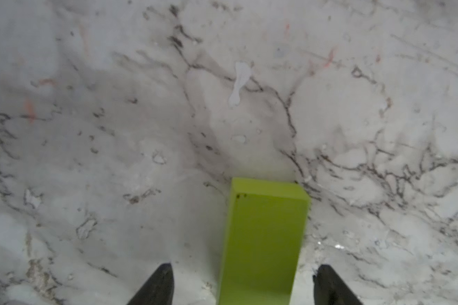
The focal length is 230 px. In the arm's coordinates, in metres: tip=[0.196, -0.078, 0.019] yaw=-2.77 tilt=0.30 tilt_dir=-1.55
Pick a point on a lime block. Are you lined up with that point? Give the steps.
Lime block: pixel (260, 254)
Going straight down, the gripper lands at: (242, 273)
Error right in the picture ≈ 0.008 m
Error up in the picture ≈ 0.011 m
Picture right, in the arm's axes = (cos(yaw), sin(yaw)) = (cos(-2.77), sin(-2.77)) = (-0.932, -0.363)
Picture up, in the arm's axes = (-sin(yaw), cos(yaw)) = (0.363, -0.932)
Move = error right × picture right + error up × picture up = 0.008 × (-0.932, -0.363) + 0.011 × (0.363, -0.932) = (-0.003, -0.013) m
Target = tip + move = (0.196, -0.078) + (-0.003, -0.013) = (0.193, -0.091) m
Distance to move = √((-0.003)² + (-0.013)²) = 0.013 m
Lined up (within 0.02 m)? 0.013 < 0.02, so yes
